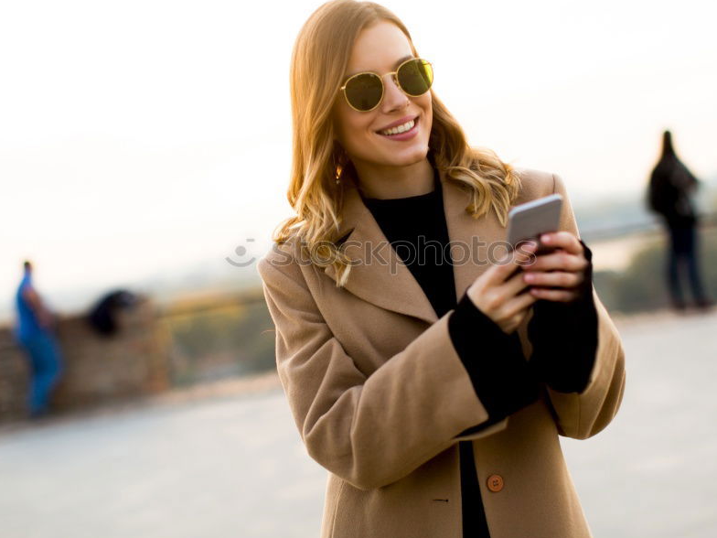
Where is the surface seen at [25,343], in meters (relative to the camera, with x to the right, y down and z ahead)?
(-3.83, 0.86, 9.81)

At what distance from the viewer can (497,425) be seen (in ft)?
5.03

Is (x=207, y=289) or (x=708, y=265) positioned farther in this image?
(x=207, y=289)

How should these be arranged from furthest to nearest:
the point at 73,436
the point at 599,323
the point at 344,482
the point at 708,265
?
the point at 708,265 > the point at 73,436 > the point at 344,482 > the point at 599,323

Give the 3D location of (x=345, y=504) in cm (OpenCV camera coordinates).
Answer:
(-3, 50, 182)

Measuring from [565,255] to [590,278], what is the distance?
9 centimetres

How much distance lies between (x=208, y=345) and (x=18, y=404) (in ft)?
7.72

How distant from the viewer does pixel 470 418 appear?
4.94 ft

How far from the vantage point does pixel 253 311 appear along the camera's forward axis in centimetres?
1144

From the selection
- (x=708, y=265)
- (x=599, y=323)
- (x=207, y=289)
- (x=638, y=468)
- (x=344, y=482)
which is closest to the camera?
(x=599, y=323)

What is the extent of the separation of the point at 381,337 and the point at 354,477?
1.00ft

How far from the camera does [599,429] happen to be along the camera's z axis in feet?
5.89

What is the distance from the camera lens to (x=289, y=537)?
194 inches

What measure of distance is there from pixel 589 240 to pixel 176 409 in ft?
18.5

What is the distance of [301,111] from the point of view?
6.21ft

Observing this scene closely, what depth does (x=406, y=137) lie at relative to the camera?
5.88ft

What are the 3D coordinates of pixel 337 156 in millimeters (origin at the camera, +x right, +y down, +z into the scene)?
(-51, -267, 2002)

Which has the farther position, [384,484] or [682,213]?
[682,213]

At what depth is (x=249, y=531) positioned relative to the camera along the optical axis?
5.12 metres

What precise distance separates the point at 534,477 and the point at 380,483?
1.11 ft

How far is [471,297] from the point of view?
57.8 inches

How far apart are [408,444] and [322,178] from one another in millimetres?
679

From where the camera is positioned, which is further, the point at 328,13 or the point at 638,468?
the point at 638,468
